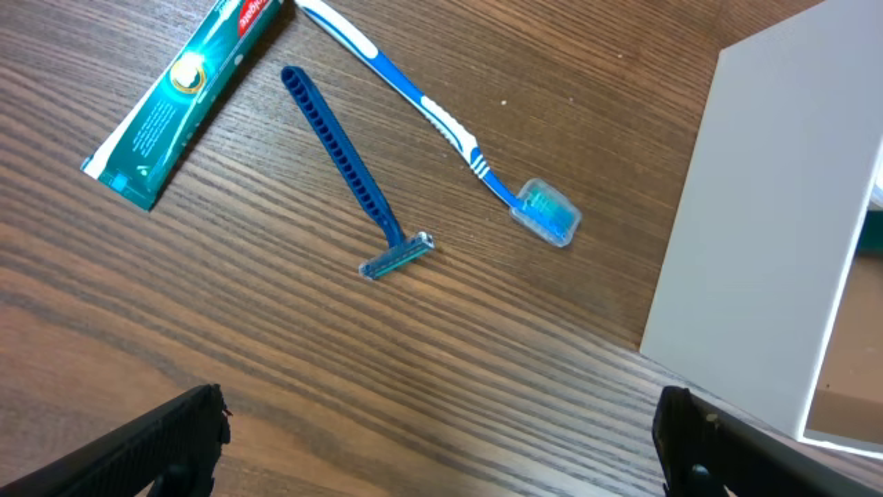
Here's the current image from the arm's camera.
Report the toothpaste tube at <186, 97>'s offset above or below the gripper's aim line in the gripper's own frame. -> Up 4.4 centimeters.
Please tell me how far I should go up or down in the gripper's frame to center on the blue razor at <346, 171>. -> Up 0.7 centimeters.
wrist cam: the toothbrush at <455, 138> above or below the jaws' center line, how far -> Up 2.1 centimeters.
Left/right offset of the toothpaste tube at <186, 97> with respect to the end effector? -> Left 12.1 centimeters.
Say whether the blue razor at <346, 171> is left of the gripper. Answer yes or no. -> Yes.
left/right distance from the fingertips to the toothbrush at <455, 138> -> Right 0.7 centimeters.
